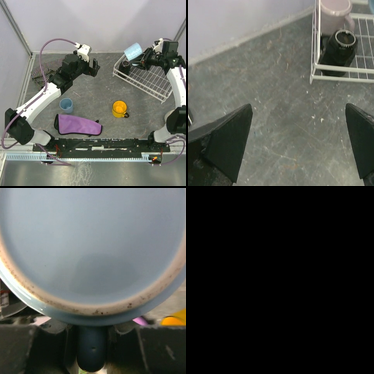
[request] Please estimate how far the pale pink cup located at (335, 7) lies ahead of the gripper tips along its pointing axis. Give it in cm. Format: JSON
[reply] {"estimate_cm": 37.3}
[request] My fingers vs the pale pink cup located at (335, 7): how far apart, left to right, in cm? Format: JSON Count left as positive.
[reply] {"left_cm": -10.2}
